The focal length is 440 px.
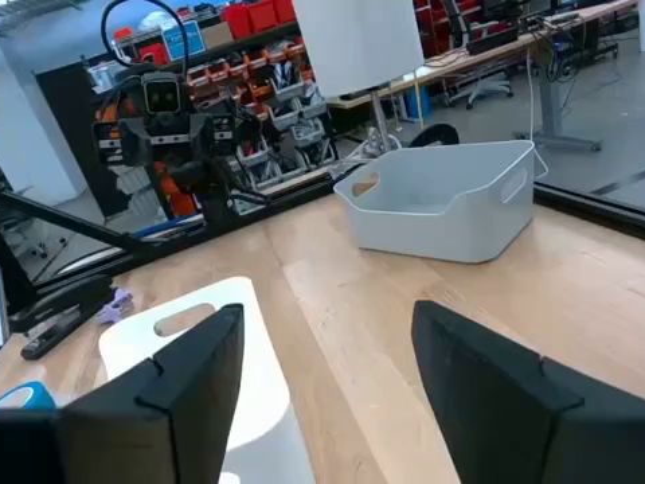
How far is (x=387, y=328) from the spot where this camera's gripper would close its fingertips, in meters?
0.29

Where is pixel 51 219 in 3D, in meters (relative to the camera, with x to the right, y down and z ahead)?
(-0.447, -0.037, 0.678)

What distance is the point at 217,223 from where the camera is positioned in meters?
0.74

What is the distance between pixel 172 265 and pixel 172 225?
0.16 metres

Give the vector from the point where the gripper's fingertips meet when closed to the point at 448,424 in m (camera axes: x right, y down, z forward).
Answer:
(0.024, 0.017, -0.021)

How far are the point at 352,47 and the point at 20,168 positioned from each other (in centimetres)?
483.5

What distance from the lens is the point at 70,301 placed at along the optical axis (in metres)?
0.60

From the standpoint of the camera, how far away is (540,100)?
2911 millimetres

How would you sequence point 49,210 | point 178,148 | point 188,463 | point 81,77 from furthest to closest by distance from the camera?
point 81,77 > point 49,210 > point 178,148 > point 188,463

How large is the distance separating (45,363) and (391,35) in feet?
2.01

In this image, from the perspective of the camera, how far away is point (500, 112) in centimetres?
347.9

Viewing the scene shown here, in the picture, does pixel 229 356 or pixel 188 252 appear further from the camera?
pixel 188 252

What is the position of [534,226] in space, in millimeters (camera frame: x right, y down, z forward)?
(224, -16, 481)

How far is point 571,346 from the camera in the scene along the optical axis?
319mm

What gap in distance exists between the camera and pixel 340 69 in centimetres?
59.8

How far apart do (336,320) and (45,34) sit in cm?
490.3

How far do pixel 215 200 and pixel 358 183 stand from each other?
0.885 feet

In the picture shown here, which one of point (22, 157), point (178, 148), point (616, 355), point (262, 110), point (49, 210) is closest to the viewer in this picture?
point (616, 355)

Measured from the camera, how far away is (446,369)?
0.09m

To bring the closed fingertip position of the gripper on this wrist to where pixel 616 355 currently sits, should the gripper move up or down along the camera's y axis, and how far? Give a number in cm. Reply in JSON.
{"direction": "down", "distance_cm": 5.6}

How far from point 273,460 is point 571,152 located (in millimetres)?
2702

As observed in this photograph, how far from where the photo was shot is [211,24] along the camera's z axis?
2324mm

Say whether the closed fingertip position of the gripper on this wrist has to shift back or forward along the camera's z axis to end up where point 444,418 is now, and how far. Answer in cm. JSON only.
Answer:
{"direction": "back", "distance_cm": 1.9}

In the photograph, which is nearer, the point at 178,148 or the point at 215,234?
the point at 178,148

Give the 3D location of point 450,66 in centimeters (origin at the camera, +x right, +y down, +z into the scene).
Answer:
(68.6, -94.5, 240.4)

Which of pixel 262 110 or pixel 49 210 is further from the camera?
pixel 262 110

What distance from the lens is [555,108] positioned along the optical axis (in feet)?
9.39
